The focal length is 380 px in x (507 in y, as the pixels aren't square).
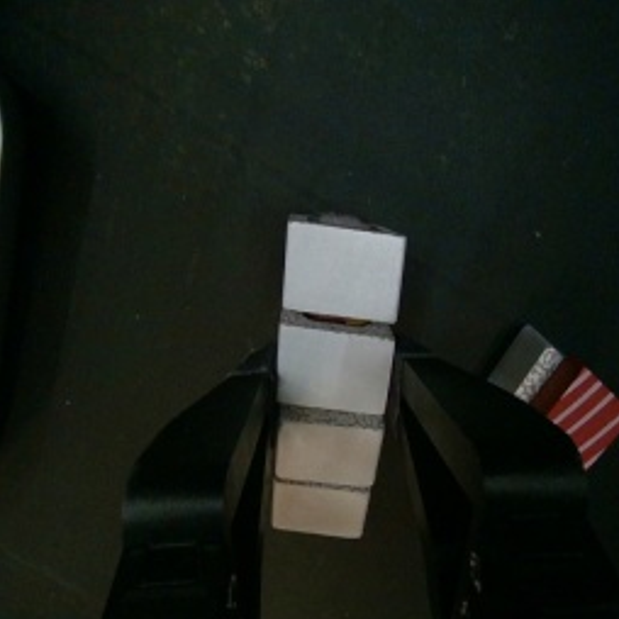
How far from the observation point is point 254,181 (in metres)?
0.163

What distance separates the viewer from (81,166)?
16.8 cm

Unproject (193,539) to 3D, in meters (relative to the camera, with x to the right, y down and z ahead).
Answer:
(-0.021, 0.032, 0.071)

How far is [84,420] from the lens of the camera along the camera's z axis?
20.3 centimetres

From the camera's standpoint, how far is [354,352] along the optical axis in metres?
0.120

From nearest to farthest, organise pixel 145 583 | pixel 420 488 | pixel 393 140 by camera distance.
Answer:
pixel 145 583, pixel 420 488, pixel 393 140

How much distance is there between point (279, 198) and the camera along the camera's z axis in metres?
0.164

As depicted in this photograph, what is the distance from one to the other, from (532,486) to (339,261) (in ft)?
0.214

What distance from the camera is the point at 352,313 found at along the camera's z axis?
0.118m

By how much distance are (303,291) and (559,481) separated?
2.87 inches

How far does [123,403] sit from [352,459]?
0.130 metres

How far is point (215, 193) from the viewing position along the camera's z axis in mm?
166

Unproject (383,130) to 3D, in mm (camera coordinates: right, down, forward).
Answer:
(30, -54, 154)

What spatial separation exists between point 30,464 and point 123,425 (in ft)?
0.211

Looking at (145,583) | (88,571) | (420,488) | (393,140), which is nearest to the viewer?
(145,583)

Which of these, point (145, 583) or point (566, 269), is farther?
point (566, 269)

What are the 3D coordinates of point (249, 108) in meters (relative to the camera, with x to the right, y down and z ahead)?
(-0.024, -0.062, 0.156)

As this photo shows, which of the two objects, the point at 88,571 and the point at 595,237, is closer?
the point at 595,237

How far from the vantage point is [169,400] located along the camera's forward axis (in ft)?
0.638

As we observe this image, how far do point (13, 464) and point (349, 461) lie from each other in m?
0.204

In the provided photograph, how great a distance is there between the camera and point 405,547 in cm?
20.3

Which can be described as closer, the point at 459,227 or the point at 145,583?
the point at 145,583

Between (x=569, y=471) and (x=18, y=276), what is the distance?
0.736 feet
